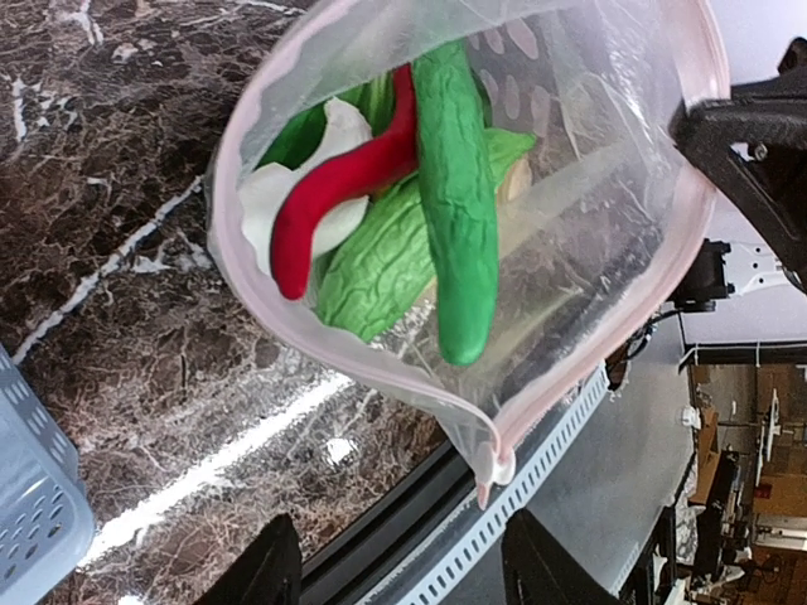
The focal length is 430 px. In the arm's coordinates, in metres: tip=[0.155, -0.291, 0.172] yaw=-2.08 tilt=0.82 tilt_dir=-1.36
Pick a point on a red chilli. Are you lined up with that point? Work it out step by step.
Red chilli: at (380, 163)
Spot straight below the gripper: (218, 425)
Gap right in the picture ≈ 0.019 m
Gap up in the picture ≈ 0.103 m
Picture right, in the arm's axes = (cos(yaw), sin(yaw)) = (cos(-2.08), sin(-2.08)) = (-0.487, -0.873)
Picture up, in the arm's axes = (-sin(yaw), cos(yaw)) = (0.873, -0.487)
Move = gap right × picture right + gap up × picture up = 0.019 × (-0.487, -0.873) + 0.103 × (0.873, -0.487) = (0.081, -0.067) m
Goal = tip + move = (0.155, -0.291) + (0.081, -0.067) = (0.236, -0.358) m
Length of the move = √(0.081² + (-0.067)²) = 0.105 m
Lined up (within 0.02 m)? 0.105 ≥ 0.02, so no
